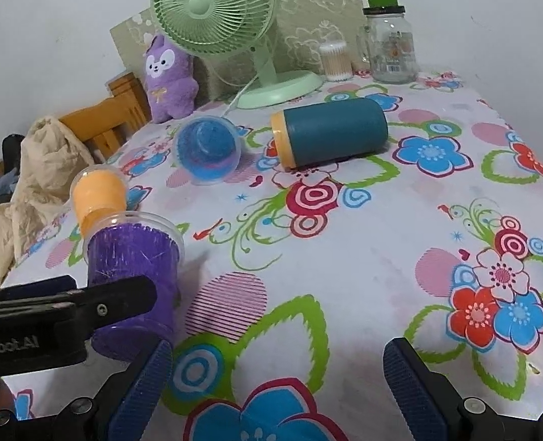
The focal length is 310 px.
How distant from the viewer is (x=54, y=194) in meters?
0.74

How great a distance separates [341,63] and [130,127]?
568 millimetres

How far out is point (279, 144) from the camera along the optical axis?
0.28m

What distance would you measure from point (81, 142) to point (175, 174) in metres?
0.68

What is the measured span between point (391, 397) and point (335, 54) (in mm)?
568

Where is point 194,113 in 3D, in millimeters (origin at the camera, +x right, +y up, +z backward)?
(-168, 239, -646)

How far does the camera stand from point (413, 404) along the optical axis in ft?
0.25

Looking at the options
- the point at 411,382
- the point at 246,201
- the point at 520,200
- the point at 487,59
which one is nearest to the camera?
the point at 411,382

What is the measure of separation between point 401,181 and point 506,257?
115mm

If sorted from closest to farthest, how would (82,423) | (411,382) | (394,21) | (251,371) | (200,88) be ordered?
1. (82,423)
2. (411,382)
3. (251,371)
4. (394,21)
5. (200,88)

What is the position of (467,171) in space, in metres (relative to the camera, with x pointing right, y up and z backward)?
(0.178, 0.051, -0.242)

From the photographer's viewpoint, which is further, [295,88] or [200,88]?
[200,88]

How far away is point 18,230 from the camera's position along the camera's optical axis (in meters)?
0.51

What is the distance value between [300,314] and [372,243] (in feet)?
0.24

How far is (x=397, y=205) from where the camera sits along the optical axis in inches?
9.07

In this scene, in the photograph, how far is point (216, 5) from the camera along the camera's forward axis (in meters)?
0.39

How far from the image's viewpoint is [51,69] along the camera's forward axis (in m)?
0.71

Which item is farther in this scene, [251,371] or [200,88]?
[200,88]

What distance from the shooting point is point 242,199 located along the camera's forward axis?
0.30 metres

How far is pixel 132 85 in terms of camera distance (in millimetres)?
692

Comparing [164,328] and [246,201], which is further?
[246,201]

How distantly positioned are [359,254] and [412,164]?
125 mm

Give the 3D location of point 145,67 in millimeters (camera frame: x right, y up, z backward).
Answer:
(-324, 408, -693)
